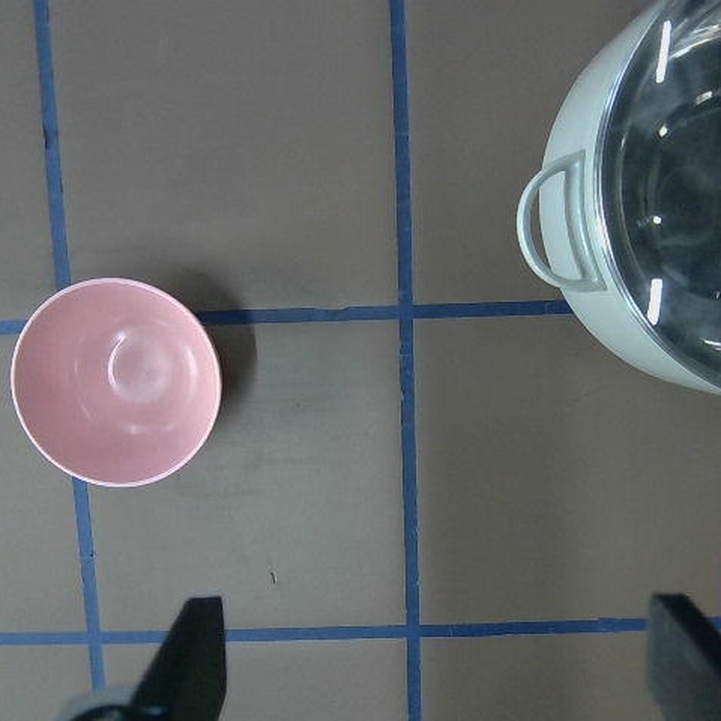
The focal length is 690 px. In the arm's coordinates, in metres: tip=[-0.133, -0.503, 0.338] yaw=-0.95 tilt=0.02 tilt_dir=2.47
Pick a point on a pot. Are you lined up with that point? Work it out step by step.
Pot: pixel (600, 322)
Where the gripper would land: (407, 390)
Error right in the picture ≈ 0.115 m
Error up in the picture ≈ 0.051 m
Picture right, in the arm's axes = (cos(yaw), sin(yaw)) = (cos(-0.95), sin(-0.95)) = (0.582, -0.813)
Picture up, in the arm's axes = (-sin(yaw), cos(yaw)) = (0.813, 0.582)
Move = error right × picture right + error up × picture up = 0.115 × (0.582, -0.813) + 0.051 × (0.813, 0.582) = (0.108, -0.064) m
Goal = tip + move = (-0.133, -0.503) + (0.108, -0.064) = (-0.025, -0.567) m
Length of the move = √(0.108² + (-0.064)²) = 0.126 m
Lined up (within 0.02 m)? 0.126 ≥ 0.02, so no
